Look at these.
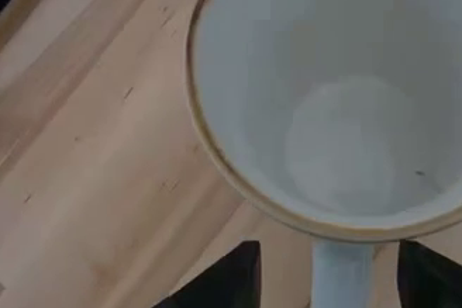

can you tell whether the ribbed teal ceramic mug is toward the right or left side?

right

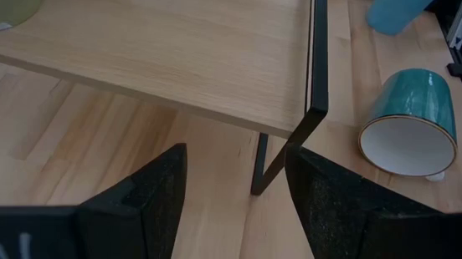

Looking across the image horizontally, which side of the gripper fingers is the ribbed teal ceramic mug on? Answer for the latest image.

right

